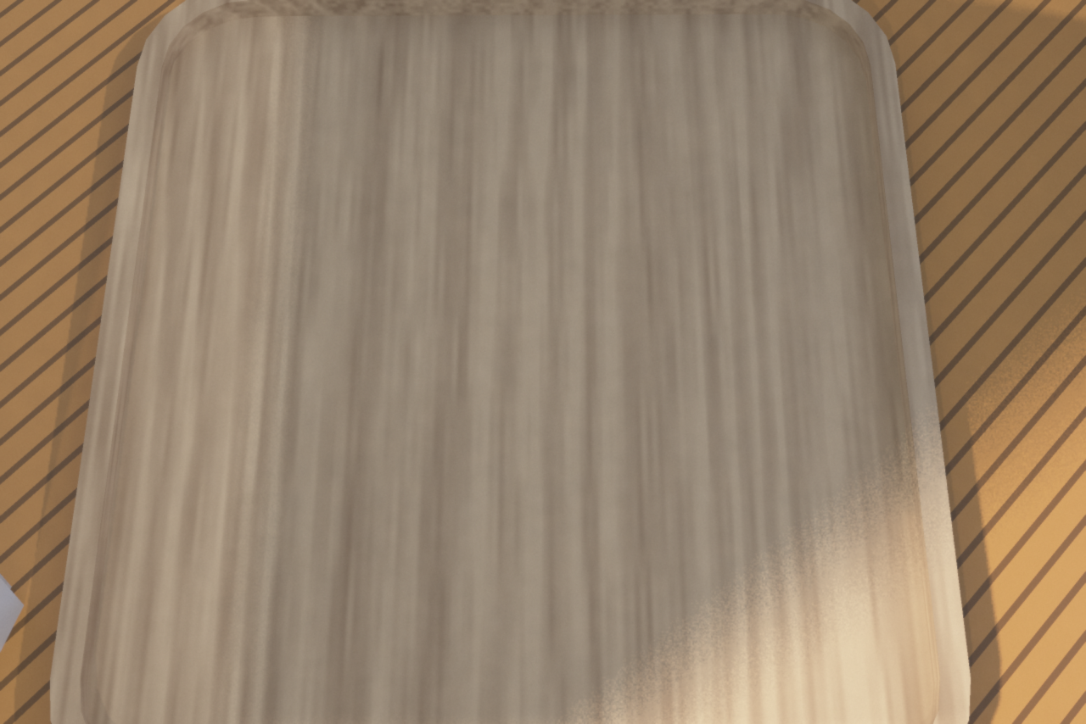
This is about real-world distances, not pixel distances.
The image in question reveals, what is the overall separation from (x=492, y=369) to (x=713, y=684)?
106 mm

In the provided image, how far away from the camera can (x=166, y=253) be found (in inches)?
18.60

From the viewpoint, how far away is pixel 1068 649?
0.420 m

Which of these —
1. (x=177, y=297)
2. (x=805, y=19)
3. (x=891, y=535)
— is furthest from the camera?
(x=805, y=19)

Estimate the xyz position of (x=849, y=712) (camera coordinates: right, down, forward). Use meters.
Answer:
(0.076, 0.087, 0.409)

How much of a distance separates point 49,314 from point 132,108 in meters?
0.067

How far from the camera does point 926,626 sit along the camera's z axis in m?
0.420

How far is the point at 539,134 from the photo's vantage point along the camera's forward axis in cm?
49.1

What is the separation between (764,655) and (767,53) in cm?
19.0

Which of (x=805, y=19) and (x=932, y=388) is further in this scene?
(x=805, y=19)

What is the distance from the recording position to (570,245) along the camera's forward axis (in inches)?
18.61

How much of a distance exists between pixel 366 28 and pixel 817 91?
13.9 centimetres

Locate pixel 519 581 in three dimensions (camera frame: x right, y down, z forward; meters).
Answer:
(-0.006, 0.057, 0.426)

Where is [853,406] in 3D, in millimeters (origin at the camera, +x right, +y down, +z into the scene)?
(84, 12, 448)

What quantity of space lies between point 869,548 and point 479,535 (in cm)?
10.2

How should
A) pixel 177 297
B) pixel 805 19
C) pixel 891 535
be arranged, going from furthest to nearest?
pixel 805 19 > pixel 177 297 > pixel 891 535

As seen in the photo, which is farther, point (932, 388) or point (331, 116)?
point (331, 116)

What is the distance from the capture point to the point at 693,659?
416mm

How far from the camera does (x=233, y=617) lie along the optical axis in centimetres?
42.2

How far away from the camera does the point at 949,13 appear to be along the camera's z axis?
1.688 feet

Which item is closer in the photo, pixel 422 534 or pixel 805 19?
pixel 422 534

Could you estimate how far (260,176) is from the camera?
1.589ft

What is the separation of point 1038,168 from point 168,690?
11.34 inches
